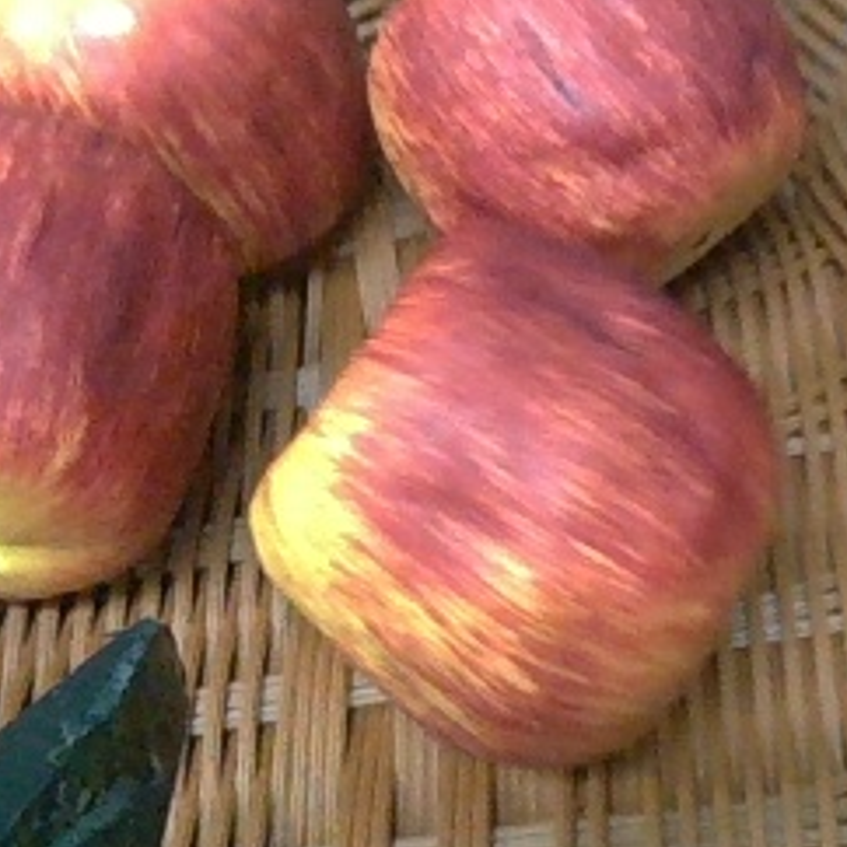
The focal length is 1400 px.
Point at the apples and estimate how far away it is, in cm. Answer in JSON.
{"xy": [530, 491], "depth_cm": 17.2}
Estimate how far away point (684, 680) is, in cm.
18.8
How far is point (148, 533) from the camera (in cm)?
21.2
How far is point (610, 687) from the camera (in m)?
0.178
